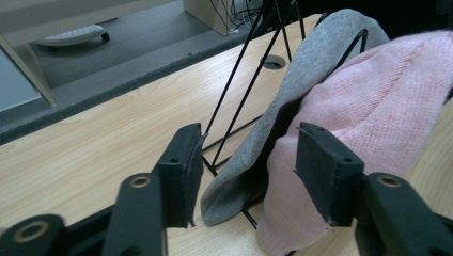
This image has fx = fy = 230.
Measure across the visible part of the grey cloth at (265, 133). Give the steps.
Actual size ~ 21.1 cm
Endpoints: (201, 207), (366, 17)
Size in the image = sqrt((366 - 201)**2 + (207 - 17)**2) = 252 px
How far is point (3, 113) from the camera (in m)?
1.090
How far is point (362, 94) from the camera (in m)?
0.124
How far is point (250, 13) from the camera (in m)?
1.865
